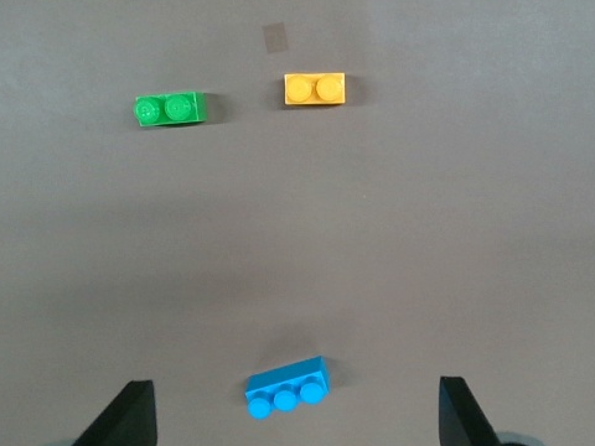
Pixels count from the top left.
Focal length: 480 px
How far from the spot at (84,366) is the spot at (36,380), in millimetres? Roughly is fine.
66mm
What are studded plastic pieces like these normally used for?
Snapping together to build toy models.
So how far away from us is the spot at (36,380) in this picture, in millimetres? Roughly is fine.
628mm
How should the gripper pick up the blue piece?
Turn to match its angle, grip its long sides.
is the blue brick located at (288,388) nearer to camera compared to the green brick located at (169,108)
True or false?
False
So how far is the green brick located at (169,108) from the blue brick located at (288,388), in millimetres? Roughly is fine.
343mm
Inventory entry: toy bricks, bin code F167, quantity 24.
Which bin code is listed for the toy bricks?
The bin code listed for the toy bricks is F167.
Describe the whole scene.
Three plastic toy bricks, one green, one yellow and one blue, lie spread out on a plain grey surface. The green and yellow ones are near the top, and the blue one is near the bottom between two dark gripper fingers. There is also a small darker square mark on the surface near the top.
